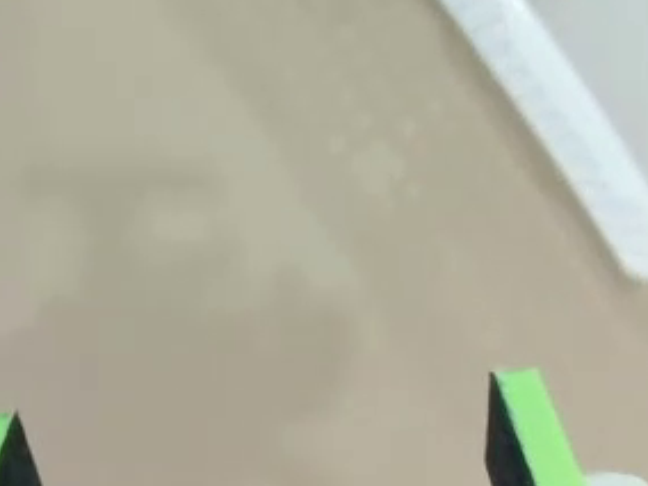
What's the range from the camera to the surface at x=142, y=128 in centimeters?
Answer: 34.2
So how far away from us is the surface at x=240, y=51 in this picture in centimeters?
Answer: 34.9
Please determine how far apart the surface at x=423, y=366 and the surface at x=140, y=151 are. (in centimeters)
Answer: 15.6
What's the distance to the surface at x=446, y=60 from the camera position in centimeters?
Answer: 36.7
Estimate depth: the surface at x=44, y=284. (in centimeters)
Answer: 33.6
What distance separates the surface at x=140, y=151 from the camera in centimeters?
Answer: 34.2
